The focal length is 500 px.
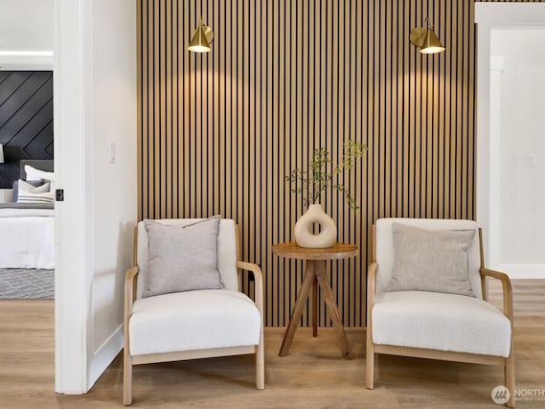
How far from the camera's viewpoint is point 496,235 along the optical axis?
213 inches

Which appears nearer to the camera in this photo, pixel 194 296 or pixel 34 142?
pixel 194 296

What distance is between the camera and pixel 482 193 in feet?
11.2

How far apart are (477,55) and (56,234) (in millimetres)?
2871

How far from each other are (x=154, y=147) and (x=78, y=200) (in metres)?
1.09

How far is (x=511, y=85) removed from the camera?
541 centimetres

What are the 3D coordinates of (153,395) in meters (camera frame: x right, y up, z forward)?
(-0.58, -0.94, 2.48)

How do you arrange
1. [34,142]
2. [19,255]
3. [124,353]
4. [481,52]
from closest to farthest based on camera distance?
[124,353]
[481,52]
[19,255]
[34,142]

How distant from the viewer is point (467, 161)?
346cm

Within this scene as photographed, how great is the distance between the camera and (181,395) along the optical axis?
8.12 ft

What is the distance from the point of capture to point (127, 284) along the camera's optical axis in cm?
245

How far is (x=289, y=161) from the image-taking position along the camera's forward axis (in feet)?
11.4

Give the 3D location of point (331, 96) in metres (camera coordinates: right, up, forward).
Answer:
(0.41, 0.74, 3.45)

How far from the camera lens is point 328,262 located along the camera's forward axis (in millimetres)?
3487

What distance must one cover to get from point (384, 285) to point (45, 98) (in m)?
6.36

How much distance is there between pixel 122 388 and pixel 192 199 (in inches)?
53.0

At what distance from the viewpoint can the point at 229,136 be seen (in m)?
3.46

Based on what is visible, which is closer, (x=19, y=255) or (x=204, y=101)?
(x=204, y=101)

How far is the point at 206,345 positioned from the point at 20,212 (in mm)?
4124

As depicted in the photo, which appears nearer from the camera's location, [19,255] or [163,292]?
[163,292]

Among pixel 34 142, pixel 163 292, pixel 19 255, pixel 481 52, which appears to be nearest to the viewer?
pixel 163 292

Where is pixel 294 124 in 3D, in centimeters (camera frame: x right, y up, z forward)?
(15, 55, 346)

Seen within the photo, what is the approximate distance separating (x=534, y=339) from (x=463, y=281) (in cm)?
90
